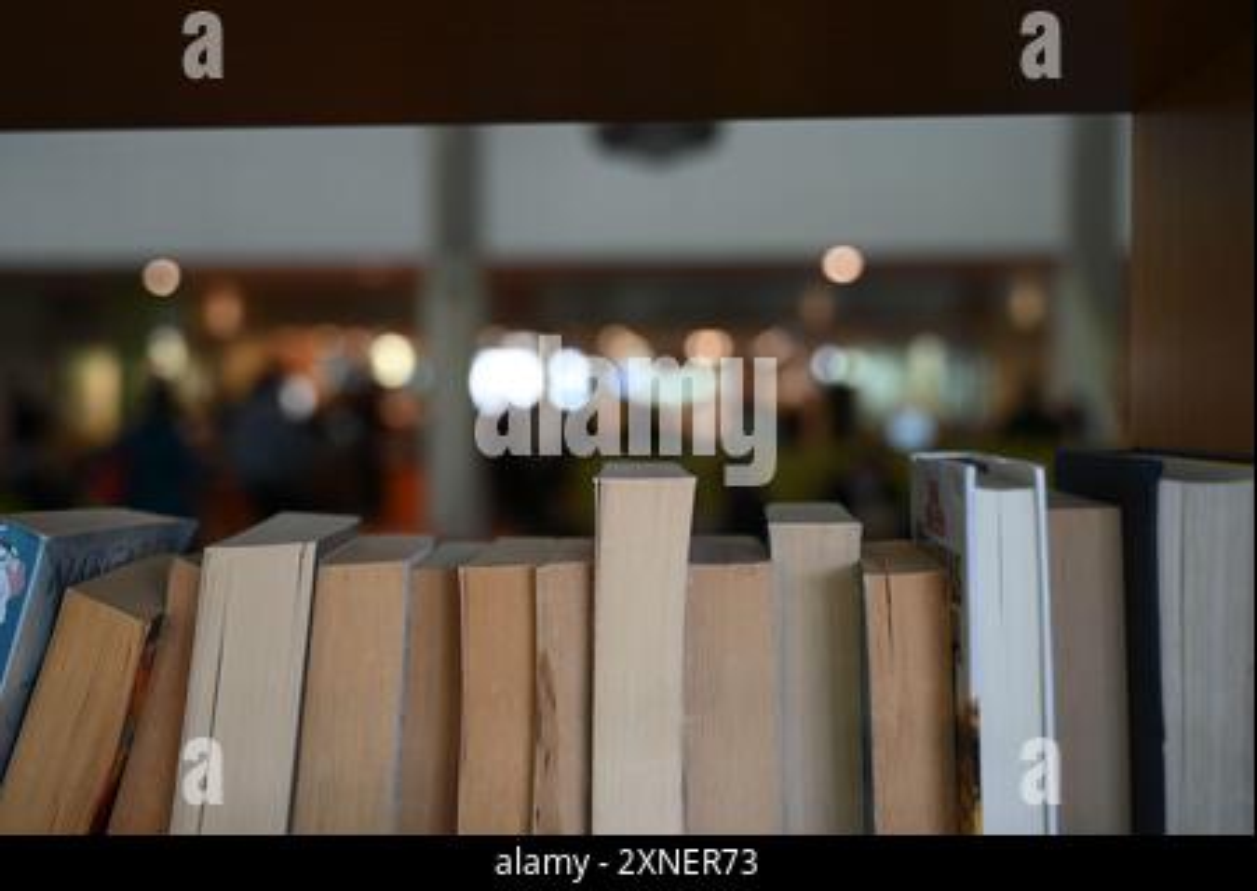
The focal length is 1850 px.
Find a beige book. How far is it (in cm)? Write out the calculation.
Pixel: (641, 649)
Edges: (635, 833), (643, 465)
Size in the image = √((643 - 635)² + (833 - 465)²) = 368 px
True size ≈ 15.6 cm
Depth = focal length × true size / size in the image = 1850 × 15.6 / 368 = 78.4 cm
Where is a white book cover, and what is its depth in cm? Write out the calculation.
Pixel: (995, 632)
Edges: (976, 453), (1018, 833)
Size in the image = √((1018 - 976)² + (833 - 453)²) = 382 px
True size ≈ 15.9 cm
Depth = focal length × true size / size in the image = 1850 × 15.9 / 382 = 77.0 cm
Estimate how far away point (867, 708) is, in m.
0.797
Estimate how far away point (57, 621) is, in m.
0.815
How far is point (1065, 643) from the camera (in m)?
0.790
